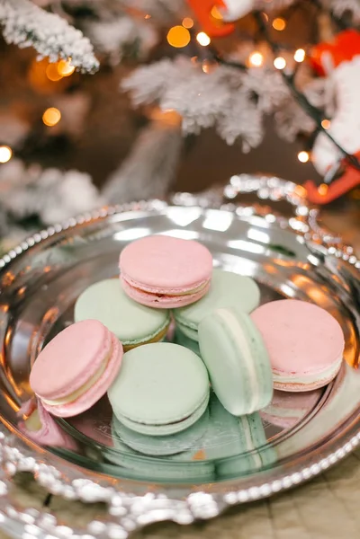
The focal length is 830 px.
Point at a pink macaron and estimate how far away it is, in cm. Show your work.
Pixel: (76, 368)
Edges: (44, 407), (108, 330)
Size in pixels = sqrt((108 - 44)^2 + (407 - 330)^2) = 100 px
Physical size ≈ 4.3 cm
Distance from the camera = focal length * physical size / size in pixels = 830 * 4.3 / 100 = 35.7 cm
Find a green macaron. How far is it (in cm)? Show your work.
Pixel: (236, 361)
Edges: (218, 309), (253, 411)
Size in pixels = sqrt((253 - 218)^2 + (411 - 309)^2) = 108 px
Physical size ≈ 4.6 cm
Distance from the camera = focal length * physical size / size in pixels = 830 * 4.6 / 108 = 35.4 cm
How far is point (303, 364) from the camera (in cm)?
36.2
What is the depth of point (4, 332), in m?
0.401
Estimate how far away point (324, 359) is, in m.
0.364
